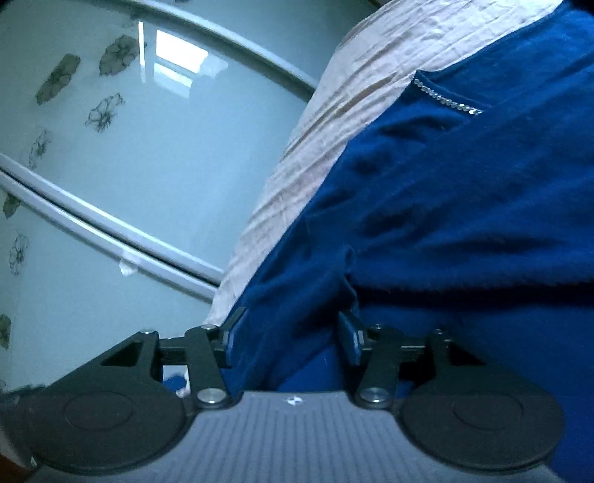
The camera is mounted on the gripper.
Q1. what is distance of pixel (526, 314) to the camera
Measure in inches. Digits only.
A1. 2.9

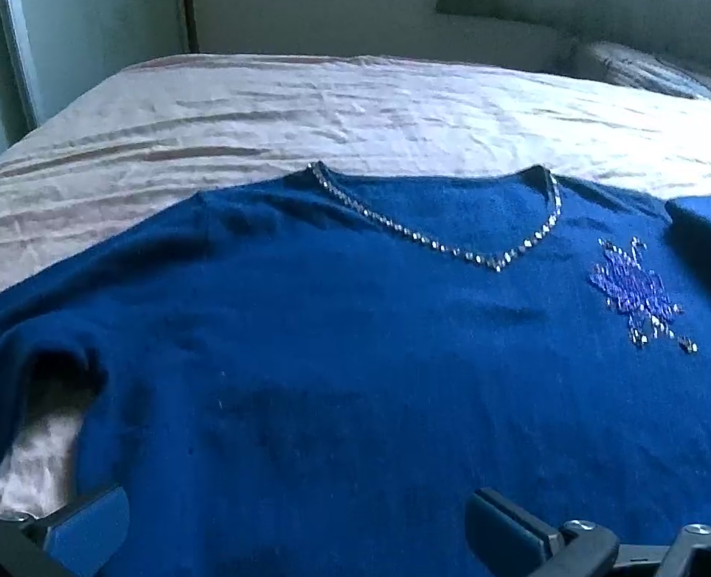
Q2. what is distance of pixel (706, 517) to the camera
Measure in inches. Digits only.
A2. 7.0

